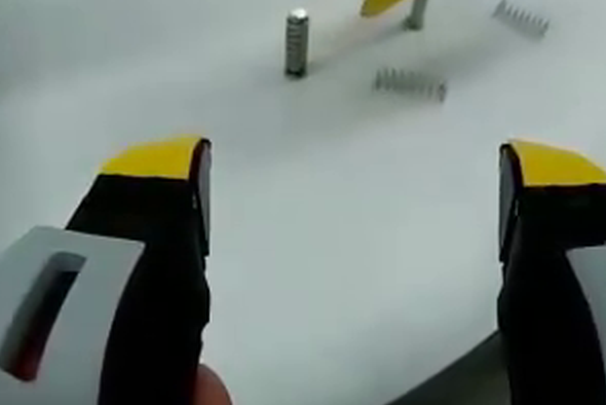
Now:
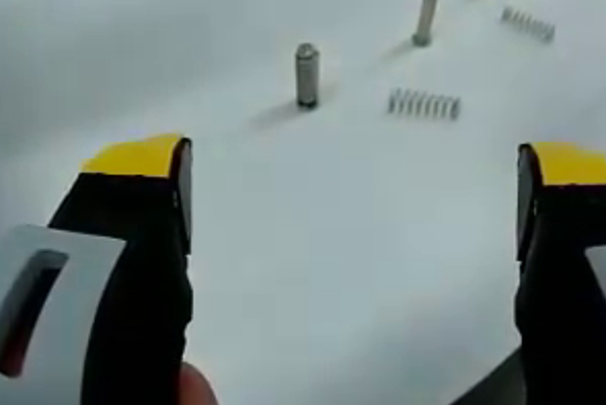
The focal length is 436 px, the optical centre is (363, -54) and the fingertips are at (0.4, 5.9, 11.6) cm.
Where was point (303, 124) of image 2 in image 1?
[289, 92]
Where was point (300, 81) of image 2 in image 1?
[290, 50]
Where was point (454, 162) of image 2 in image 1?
[438, 145]
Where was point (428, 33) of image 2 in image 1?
[421, 18]
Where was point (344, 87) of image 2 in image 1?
[332, 61]
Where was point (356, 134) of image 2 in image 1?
[341, 108]
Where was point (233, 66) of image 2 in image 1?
[225, 33]
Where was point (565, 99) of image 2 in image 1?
[554, 95]
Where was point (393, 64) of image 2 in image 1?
[384, 44]
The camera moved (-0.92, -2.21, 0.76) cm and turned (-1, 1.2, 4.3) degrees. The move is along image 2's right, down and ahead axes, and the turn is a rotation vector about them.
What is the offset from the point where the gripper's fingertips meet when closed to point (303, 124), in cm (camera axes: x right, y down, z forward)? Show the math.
In image 1: (289, 92)
Lens distortion: too large to triangulate
Estimated depth ≈ 28.5 cm
Right of the camera ≈ -4.2 cm
Down from the camera ≈ 12.4 cm
From the fingertips = (right, down, depth) - fingertips = (-4.2, 12.4, 28.5) - (0.4, 5.9, 11.6) = (-4.6, 6.5, 16.9) cm
If I closed now, would that point be between the fingertips? no
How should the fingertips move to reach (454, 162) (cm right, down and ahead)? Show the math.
In image 1: (438, 145)
Lens distortion: too large to triangulate
Estimated depth ≈ 26.4 cm
Right of the camera ≈ 6.2 cm
Down from the camera ≈ 14.6 cm
From the fingertips = (right, down, depth) - fingertips = (6.2, 14.6, 26.4) - (0.4, 5.9, 11.6) = (5.8, 8.7, 14.8) cm
If I closed now, would that point be between the fingertips? no
